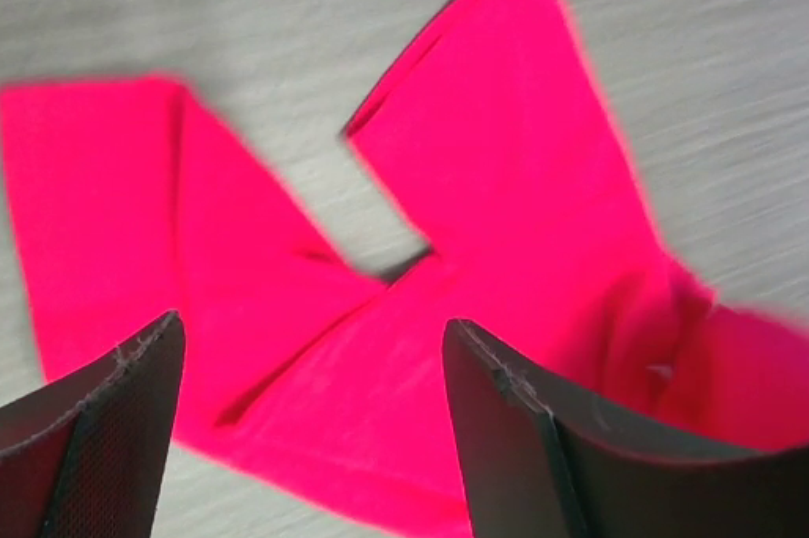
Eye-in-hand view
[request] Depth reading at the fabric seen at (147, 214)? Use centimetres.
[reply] 30.5
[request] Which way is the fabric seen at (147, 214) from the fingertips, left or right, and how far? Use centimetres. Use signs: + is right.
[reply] -8.7
